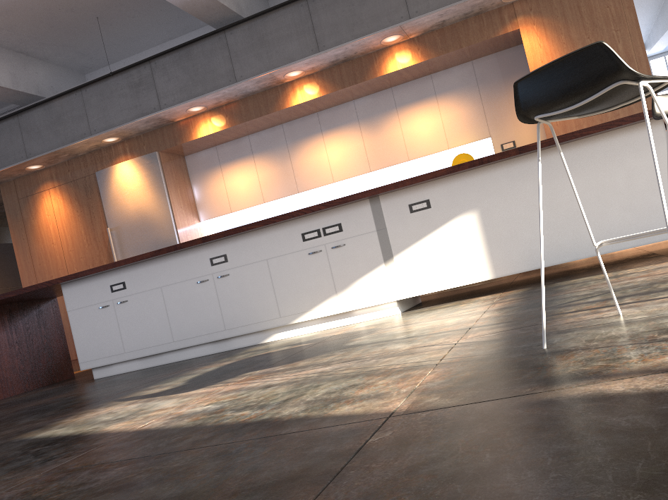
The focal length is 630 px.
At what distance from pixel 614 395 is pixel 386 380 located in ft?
2.97

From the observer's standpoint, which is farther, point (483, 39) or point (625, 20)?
point (483, 39)

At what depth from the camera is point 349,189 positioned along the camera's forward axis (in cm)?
787

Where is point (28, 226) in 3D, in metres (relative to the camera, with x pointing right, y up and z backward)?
(-4.10, 0.31, -8.63)

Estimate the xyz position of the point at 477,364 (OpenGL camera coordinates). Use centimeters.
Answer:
(44, -35, -190)

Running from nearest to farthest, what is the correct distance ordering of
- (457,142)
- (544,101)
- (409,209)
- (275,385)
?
(544,101) < (275,385) < (409,209) < (457,142)

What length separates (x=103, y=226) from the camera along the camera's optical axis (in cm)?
821

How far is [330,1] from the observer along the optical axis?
6528 millimetres

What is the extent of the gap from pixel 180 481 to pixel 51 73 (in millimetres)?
8146

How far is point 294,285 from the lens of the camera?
5.00m

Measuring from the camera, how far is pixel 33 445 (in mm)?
2520

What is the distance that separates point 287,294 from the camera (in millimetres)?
5025

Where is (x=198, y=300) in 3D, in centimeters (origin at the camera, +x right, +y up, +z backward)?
(-114, -42, -531)

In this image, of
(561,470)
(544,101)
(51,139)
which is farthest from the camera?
(51,139)

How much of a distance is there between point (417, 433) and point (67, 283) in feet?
17.0

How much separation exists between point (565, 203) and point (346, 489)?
3654mm

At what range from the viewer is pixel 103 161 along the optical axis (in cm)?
818

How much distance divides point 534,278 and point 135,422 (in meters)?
3.52

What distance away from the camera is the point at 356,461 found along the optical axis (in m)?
1.21

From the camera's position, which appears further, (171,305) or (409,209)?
(171,305)

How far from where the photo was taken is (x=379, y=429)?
141 centimetres

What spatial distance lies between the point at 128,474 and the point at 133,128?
6689 millimetres

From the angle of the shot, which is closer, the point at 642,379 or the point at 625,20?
the point at 642,379
